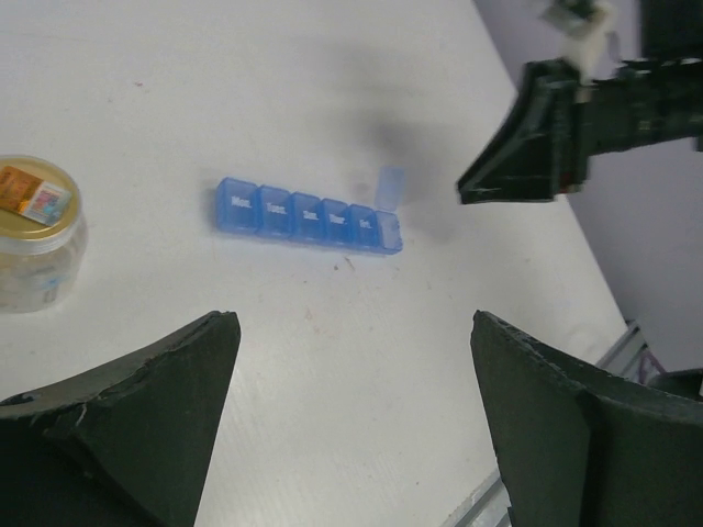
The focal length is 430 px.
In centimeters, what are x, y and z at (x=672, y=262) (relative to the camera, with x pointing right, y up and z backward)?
(49.2, 0.8, -65.4)

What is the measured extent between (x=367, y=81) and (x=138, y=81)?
0.253 metres

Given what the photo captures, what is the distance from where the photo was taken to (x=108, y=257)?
26.9cm

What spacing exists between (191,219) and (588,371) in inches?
11.07

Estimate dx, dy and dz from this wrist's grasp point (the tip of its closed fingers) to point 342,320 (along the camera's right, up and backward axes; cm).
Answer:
(-0.8, -2.5, -21.1)

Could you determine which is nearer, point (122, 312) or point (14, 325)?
point (14, 325)

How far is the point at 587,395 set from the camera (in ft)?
0.251

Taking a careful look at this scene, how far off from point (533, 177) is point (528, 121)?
4.8cm

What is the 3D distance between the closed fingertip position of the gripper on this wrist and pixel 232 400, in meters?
0.173

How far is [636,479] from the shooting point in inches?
2.39

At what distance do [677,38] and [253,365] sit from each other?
1.260 feet

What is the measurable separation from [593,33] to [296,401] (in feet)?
1.092

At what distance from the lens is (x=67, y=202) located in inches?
7.07

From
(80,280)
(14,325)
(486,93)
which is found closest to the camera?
(14,325)

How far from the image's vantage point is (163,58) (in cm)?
33.9

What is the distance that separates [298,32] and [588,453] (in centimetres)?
47.3

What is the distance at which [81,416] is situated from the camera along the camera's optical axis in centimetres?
6.7

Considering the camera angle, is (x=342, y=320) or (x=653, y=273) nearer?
(x=342, y=320)

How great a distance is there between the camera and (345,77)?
18.30 inches

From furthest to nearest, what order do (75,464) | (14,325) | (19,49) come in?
(19,49), (14,325), (75,464)

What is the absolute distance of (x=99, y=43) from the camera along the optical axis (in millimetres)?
312

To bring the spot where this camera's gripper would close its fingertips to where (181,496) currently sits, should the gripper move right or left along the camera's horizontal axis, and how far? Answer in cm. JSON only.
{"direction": "left", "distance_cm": 4.2}

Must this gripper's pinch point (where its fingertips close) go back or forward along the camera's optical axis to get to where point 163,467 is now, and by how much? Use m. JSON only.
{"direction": "back", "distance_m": 0.055}

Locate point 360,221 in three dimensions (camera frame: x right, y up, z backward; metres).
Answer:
(0.008, 0.041, -0.377)

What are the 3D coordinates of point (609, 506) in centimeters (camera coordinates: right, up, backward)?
(4.2, -3.9, -6.9)

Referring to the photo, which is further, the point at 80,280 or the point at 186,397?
the point at 80,280

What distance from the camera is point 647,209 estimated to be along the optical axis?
0.657 m
